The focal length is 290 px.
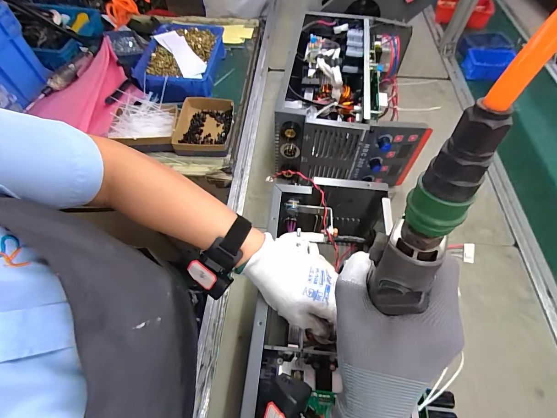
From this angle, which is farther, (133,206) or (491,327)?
(491,327)

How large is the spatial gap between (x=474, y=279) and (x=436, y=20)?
1067 millimetres

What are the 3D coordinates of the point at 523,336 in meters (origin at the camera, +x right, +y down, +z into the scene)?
(0.447, 0.232, 0.531)

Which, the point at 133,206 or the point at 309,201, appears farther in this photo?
the point at 309,201

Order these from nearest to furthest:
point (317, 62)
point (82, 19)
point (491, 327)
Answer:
point (491, 327) < point (317, 62) < point (82, 19)

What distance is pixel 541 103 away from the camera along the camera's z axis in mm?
808

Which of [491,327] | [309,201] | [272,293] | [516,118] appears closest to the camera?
[272,293]

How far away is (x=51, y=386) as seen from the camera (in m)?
0.177

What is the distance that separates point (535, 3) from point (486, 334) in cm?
170.1

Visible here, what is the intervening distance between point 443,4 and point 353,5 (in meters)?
0.563

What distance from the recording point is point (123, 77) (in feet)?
2.697

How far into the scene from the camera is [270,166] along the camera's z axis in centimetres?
70.4

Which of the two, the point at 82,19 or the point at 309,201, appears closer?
the point at 309,201

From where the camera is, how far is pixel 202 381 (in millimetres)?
494

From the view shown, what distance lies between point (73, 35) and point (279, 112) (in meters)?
0.747

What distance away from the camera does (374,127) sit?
0.556m

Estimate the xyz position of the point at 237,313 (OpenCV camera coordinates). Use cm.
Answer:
(-7.6, 19.2, 53.4)

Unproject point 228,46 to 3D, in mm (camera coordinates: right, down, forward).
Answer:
(-171, -558, 1001)

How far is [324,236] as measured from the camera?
46.7cm

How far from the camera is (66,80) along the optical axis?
788mm

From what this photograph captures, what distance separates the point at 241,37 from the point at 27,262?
3.601 ft

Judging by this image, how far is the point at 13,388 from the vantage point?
0.163 m

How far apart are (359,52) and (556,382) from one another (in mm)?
748
